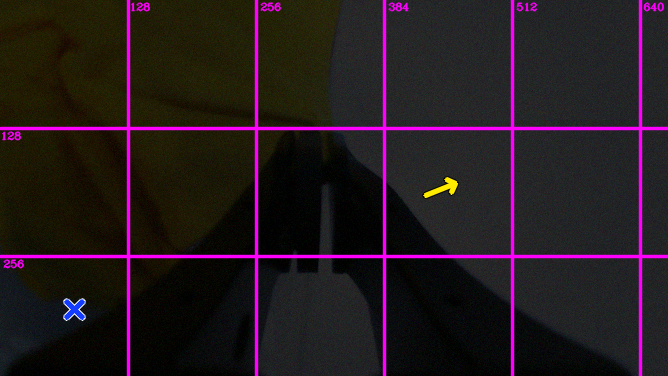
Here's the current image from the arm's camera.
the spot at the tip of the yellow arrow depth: 7.1 inches
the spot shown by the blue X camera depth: 7.3 inches
